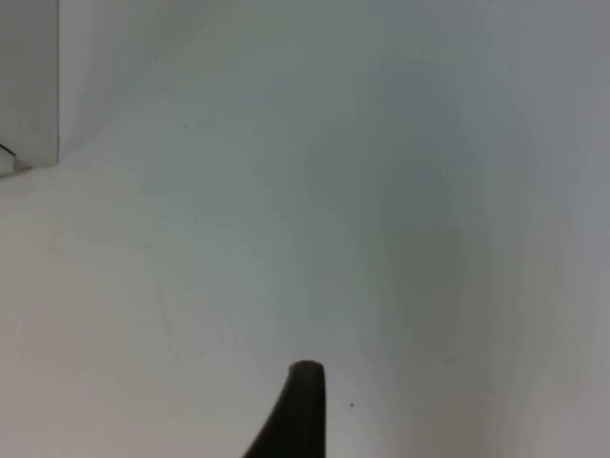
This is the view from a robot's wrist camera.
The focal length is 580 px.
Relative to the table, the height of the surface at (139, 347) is 0.0 inches.
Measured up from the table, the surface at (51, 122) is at 0.6 inches.
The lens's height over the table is 14.3 inches.
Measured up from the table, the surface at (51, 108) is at 0.7 inches.
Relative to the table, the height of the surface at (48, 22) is 0.9 inches.
